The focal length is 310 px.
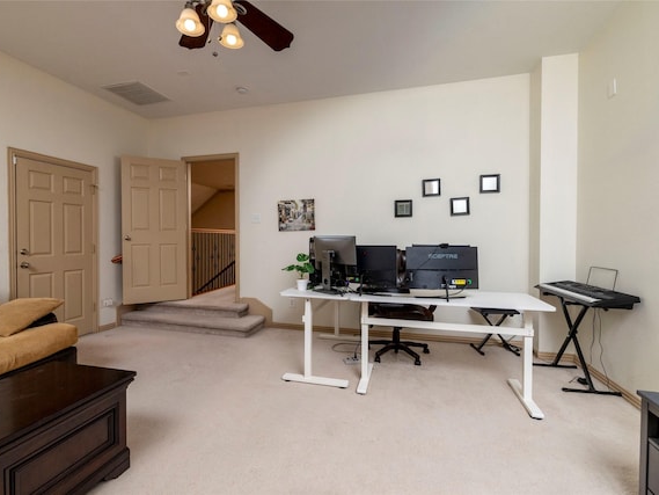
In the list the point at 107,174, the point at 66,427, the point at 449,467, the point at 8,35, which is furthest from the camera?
the point at 107,174

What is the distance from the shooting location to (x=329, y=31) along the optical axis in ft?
8.62

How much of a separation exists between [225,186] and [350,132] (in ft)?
15.3

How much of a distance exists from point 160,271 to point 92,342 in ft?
3.75

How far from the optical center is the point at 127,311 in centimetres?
415

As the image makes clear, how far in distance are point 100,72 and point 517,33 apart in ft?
13.3

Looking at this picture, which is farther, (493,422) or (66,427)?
(493,422)

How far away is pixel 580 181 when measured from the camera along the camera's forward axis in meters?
3.00

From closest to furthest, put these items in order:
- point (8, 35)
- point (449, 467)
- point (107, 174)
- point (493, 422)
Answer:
point (449, 467) → point (493, 422) → point (8, 35) → point (107, 174)

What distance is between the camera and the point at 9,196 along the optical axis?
115 inches

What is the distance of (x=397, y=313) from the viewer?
2.99m

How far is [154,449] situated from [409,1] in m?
3.39

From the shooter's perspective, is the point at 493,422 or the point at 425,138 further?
the point at 425,138

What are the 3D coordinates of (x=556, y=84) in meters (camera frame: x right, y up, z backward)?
(2.16, 1.57, -3.09)

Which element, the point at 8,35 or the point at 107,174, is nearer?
the point at 8,35

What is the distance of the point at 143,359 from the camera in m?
2.94

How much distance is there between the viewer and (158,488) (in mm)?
1426

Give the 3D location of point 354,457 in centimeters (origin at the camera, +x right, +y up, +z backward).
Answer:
(13, -113, -169)

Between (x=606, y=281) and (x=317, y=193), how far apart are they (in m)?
2.89

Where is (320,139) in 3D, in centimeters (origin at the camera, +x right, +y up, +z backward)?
(-13, 137, -395)

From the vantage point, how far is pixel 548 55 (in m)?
3.06

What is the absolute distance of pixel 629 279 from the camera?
7.66 ft

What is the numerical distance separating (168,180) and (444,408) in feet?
13.8
